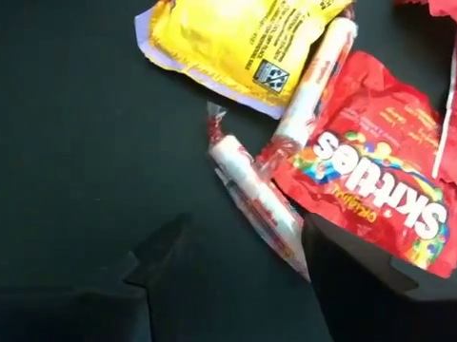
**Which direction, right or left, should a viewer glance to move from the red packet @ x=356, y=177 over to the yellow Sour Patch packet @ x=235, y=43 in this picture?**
Left.

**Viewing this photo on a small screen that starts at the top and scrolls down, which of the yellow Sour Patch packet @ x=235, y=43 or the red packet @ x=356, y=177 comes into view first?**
The yellow Sour Patch packet.

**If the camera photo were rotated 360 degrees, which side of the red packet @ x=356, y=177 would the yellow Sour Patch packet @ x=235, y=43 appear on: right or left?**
Left.

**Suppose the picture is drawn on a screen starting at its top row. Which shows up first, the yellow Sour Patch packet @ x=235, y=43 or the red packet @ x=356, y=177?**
The yellow Sour Patch packet.

